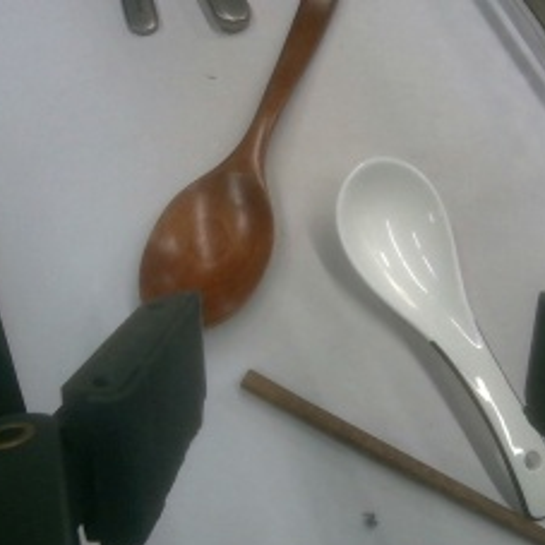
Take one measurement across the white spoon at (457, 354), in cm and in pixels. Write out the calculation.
Real span ≈ 13.3 cm
Opposite edges: (362, 163), (539, 518)
Span in pixels = √((539 − 362)² + (518 − 163)²) = 397 px
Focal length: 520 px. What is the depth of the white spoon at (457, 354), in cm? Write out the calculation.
Depth = focal length × real span / span in pixels = 520 × 13.3 / 397 = 17.4 cm
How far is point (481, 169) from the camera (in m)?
0.220
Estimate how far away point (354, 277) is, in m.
0.196
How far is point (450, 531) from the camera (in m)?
0.170
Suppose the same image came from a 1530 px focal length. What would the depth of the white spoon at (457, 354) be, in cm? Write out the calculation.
Depth = focal length × real span / span in pixels = 1530 × 13.3 / 397 = 51.3 cm
